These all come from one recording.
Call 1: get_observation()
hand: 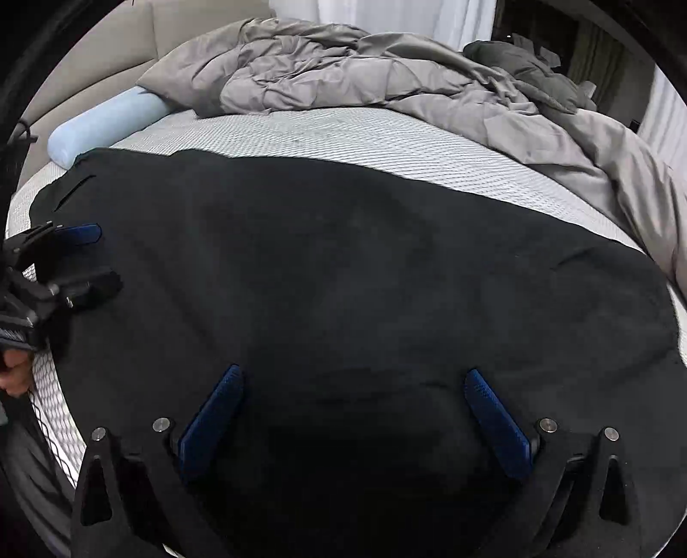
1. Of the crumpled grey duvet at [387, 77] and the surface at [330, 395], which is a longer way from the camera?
crumpled grey duvet at [387, 77]
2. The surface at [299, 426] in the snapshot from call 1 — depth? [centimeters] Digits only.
9.6
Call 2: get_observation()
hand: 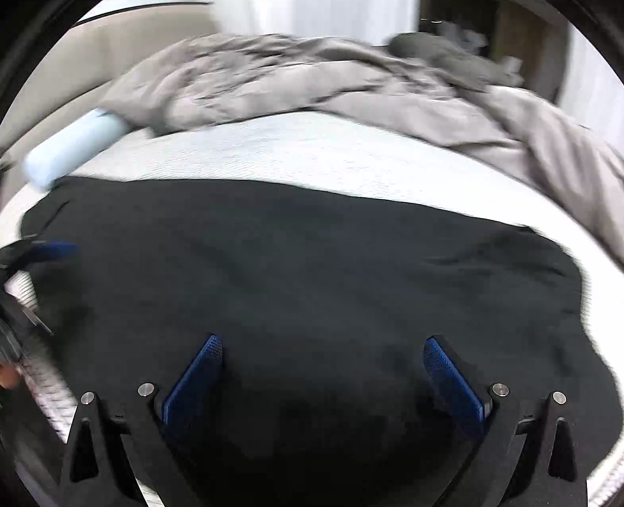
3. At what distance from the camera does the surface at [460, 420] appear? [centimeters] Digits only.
6.2
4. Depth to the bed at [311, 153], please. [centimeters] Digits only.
39.0
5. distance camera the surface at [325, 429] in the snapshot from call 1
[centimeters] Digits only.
9.6
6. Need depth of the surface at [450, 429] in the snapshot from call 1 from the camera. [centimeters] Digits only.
9.7
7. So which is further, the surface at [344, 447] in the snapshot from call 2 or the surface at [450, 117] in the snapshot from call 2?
surface at [450, 117] in the snapshot from call 2
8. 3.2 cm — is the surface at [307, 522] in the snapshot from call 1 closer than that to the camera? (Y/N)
N
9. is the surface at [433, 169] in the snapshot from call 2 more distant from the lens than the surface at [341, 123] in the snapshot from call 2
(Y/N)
N
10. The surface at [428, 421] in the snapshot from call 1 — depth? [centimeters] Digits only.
10.0
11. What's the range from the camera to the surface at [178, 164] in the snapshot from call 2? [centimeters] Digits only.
39.9
